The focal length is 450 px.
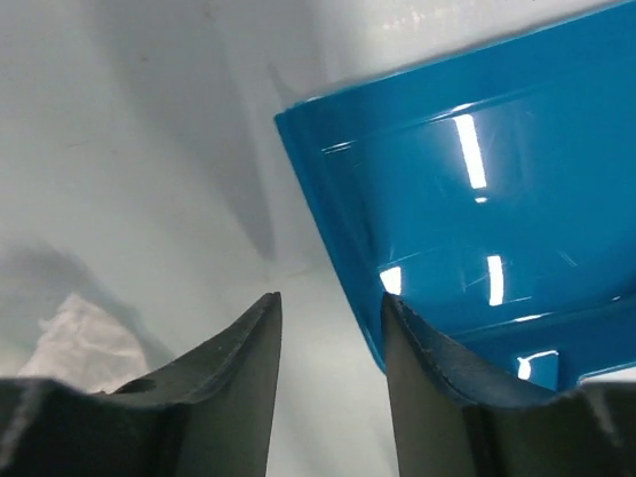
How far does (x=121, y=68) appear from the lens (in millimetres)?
125

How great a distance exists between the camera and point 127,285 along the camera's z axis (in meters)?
0.16

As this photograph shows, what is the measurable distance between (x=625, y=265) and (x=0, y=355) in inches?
9.52

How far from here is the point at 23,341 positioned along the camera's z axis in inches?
6.97

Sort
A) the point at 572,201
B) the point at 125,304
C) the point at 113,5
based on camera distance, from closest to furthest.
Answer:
the point at 113,5, the point at 572,201, the point at 125,304

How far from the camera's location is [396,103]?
0.13 m

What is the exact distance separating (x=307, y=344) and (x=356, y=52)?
0.364 feet

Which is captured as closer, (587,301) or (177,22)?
(177,22)

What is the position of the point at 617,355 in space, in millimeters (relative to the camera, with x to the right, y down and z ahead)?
(108, 42, 155)

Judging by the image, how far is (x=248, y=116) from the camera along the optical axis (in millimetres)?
132

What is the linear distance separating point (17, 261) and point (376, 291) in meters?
0.13

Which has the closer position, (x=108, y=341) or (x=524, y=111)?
(x=524, y=111)

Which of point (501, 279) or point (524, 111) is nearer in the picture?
point (524, 111)

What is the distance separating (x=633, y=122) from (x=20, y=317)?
0.22 meters

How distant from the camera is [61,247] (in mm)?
155

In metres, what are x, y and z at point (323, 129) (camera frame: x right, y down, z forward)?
(0.002, -0.032, 0.133)

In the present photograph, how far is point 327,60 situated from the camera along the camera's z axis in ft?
0.41

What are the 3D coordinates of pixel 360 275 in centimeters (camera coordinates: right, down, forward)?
(1.5, 1.3, 15.7)

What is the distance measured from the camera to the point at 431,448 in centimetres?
7.2

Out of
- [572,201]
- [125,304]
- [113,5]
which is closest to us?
[113,5]

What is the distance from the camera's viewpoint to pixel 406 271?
6.26 inches

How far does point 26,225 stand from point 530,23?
16.5 cm

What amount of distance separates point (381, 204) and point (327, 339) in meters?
0.06
